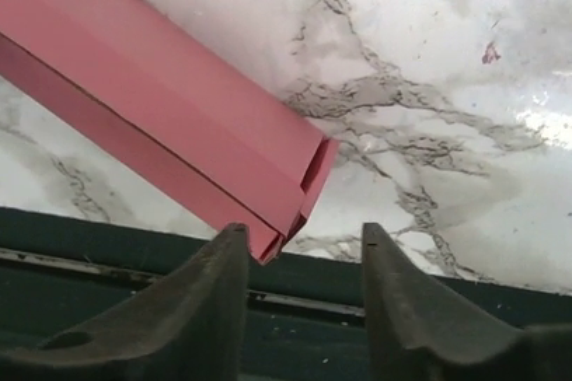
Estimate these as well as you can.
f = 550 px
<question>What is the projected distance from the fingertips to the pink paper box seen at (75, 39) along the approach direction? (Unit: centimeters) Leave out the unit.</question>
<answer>5.8</answer>
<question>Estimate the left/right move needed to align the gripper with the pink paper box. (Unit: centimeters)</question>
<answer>left: 7.1</answer>
